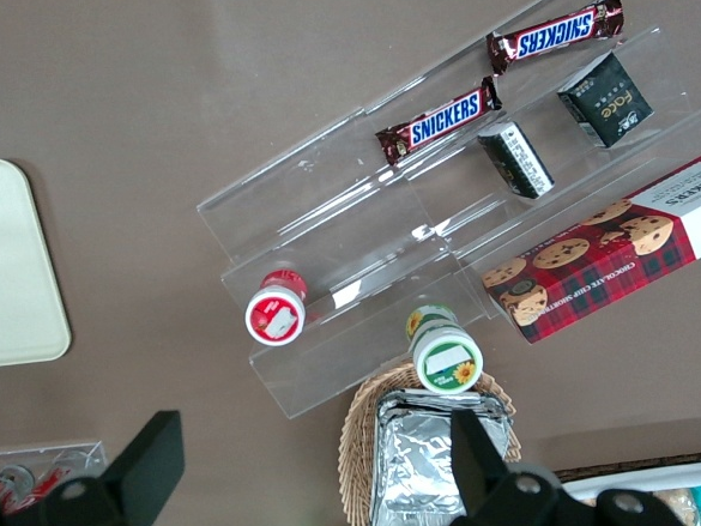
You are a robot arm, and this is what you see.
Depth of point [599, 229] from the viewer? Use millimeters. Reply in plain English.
I'd say 437 mm.
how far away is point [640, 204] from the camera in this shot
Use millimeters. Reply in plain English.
That's 434 mm.
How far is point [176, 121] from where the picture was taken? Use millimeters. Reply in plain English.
About 534 mm from the camera.
